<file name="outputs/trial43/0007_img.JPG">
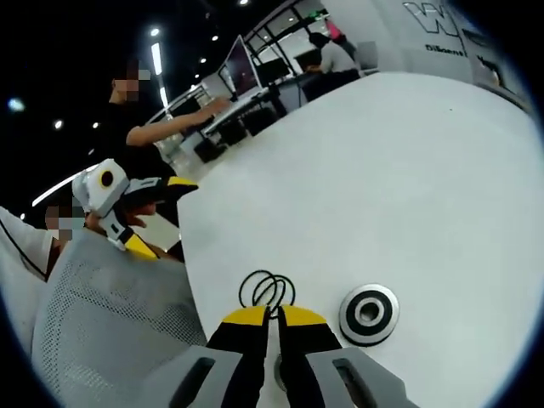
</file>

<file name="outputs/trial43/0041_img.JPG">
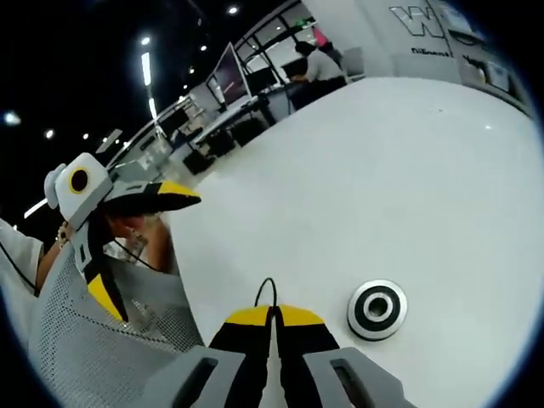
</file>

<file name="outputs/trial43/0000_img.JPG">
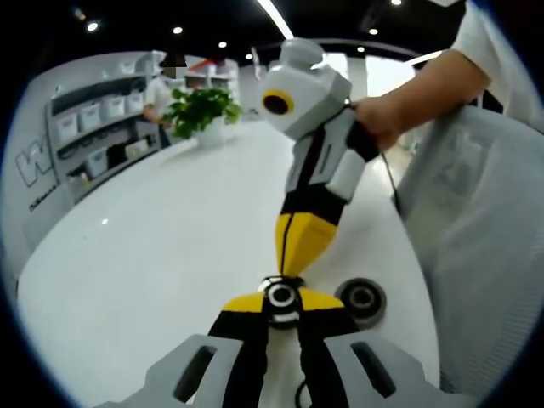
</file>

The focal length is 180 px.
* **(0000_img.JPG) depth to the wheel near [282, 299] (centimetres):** 11
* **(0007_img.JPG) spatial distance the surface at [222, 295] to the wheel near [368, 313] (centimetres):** 15
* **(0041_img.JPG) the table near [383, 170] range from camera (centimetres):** 19
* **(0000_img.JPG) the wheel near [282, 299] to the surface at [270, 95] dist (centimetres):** 16
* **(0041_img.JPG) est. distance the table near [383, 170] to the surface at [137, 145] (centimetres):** 557
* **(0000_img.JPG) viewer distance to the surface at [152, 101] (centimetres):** 101
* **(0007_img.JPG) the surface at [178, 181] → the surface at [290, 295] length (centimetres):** 21
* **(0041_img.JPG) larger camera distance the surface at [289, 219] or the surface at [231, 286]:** surface at [289, 219]
